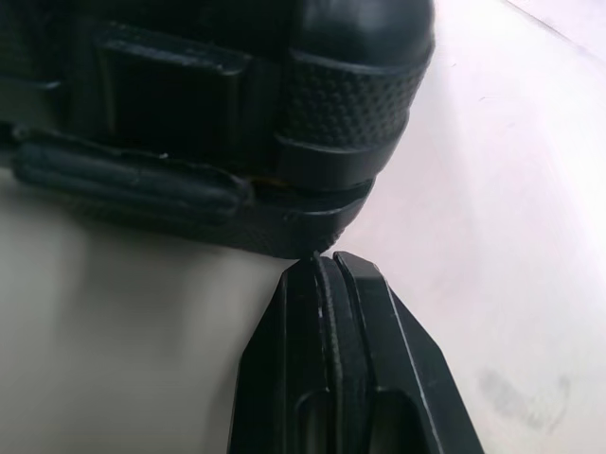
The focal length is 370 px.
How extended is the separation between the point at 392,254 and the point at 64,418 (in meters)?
0.08

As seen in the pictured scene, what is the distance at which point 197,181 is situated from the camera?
0.197 feet

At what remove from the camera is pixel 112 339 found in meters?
0.08

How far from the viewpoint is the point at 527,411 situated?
0.271 ft

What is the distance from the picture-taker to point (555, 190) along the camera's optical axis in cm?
12.0

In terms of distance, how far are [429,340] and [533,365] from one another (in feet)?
0.14

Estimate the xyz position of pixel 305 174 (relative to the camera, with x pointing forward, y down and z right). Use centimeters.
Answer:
(6.1, -0.9, 0.0)

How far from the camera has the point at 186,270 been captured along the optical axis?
3.38 inches

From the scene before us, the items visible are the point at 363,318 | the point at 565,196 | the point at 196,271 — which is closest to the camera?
the point at 363,318

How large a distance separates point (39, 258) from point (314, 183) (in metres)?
0.06

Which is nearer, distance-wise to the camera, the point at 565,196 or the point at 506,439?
the point at 506,439

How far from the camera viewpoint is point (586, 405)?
85 millimetres

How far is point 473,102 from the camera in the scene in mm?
139

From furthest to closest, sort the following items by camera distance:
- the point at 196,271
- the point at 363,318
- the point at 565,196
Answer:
1. the point at 565,196
2. the point at 196,271
3. the point at 363,318

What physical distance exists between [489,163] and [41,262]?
0.13m

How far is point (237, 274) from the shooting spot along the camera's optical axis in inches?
3.45

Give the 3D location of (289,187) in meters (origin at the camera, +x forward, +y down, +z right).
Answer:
(0.065, -0.007, -0.003)

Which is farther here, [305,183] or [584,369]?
[584,369]

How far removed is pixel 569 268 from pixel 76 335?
12.6 cm

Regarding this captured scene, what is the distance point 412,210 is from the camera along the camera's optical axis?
106 mm

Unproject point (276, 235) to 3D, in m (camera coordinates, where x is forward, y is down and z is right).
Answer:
(0.078, 0.001, -0.006)

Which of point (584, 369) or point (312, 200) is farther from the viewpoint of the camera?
point (584, 369)

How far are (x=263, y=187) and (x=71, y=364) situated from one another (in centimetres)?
5.2
